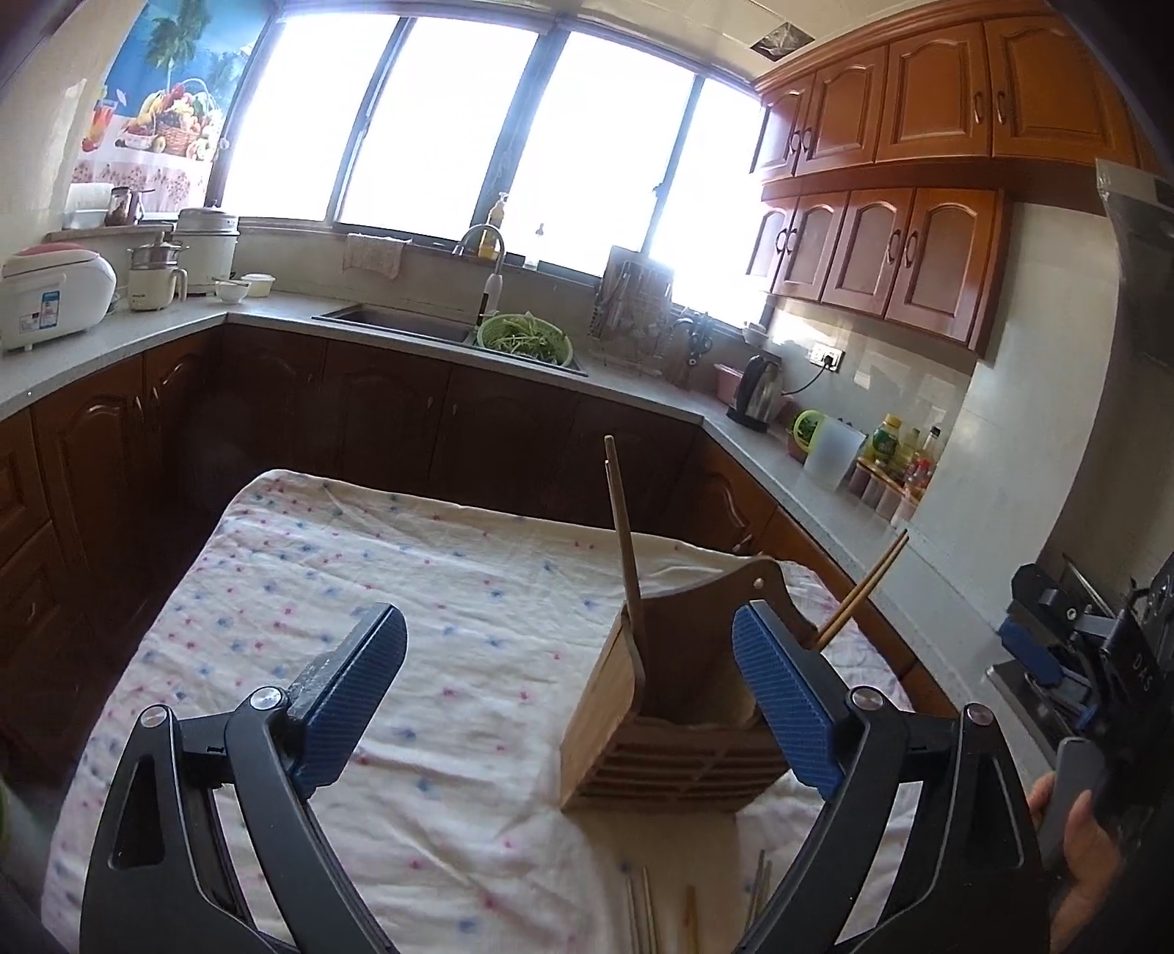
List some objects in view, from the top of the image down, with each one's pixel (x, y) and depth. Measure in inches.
1. yellow soap bottle: [488, 249], 58.0 in
2. pink towel: [383, 255], 55.8 in
3. white bowl: [260, 284], 46.2 in
4. white bowl: [229, 291], 40.3 in
5. silver faucet: [490, 299], 56.5 in
6. green vegetable basket: [527, 335], 54.7 in
7. black electric kettle: [759, 387], 51.1 in
8. condiment bottle: [883, 444], 42.5 in
9. condiment bottle: [908, 446], 40.4 in
10. wooden chopstick: [862, 592], 9.7 in
11. wooden chopstick: [633, 598], 9.3 in

